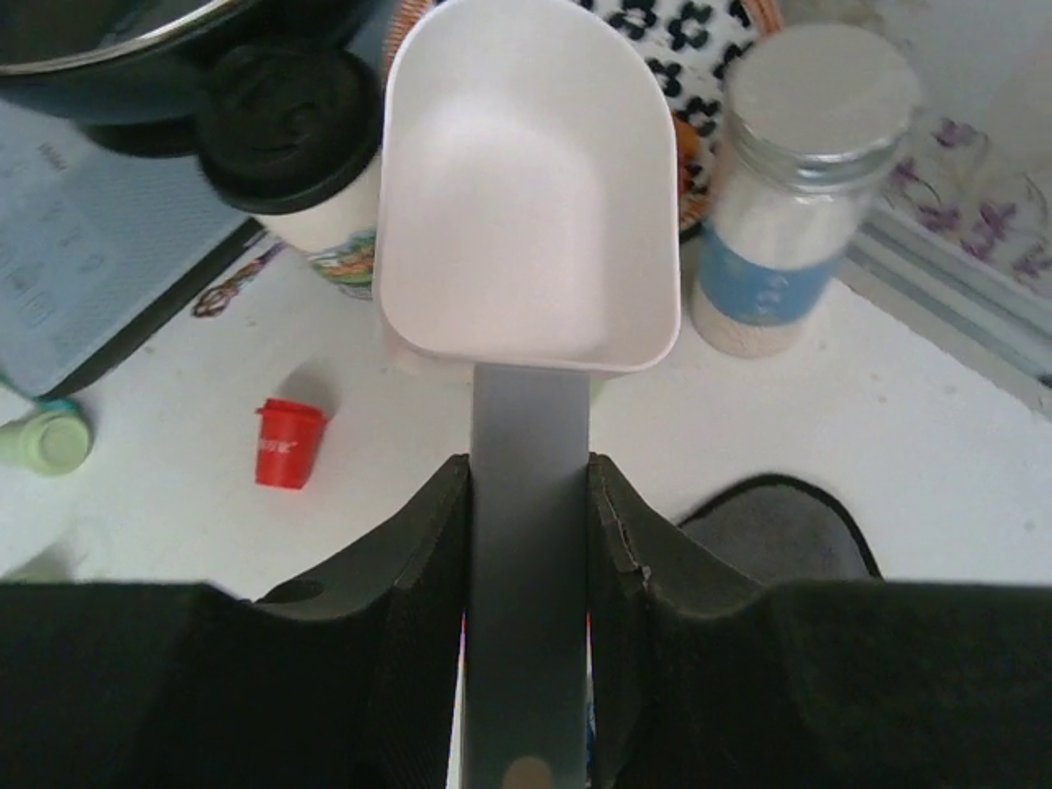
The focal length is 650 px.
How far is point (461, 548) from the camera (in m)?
0.112
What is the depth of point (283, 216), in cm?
28.4
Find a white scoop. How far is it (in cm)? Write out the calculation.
Pixel: (528, 253)
Edges: (382, 175), (674, 192)
Size in the image = sqrt((674 - 382)^2 + (192 - 175)^2) = 292 px
Physical size: about 6.8 cm
Depth = focal length * physical size / size in the image = 650 * 6.8 / 292 = 15.1 cm
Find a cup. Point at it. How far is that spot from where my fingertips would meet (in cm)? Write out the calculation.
Where the fingertips would meet: pixel (506, 477), depth: about 14.9 cm
Cup: pixel (293, 426), depth: about 32.4 cm
Ahead = object depth - fingertip depth = 32.4 - 14.9 = 17.5 cm
Right of the fingertips: about -11.4 cm
Down from the fingertips: about -0.4 cm
Total distance = sqrt(ahead^2 + right^2 + down^2) = sqrt(17.5^2 + (-11.4)^2 + (-0.4)^2) = 20.9 cm
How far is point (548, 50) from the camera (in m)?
0.156
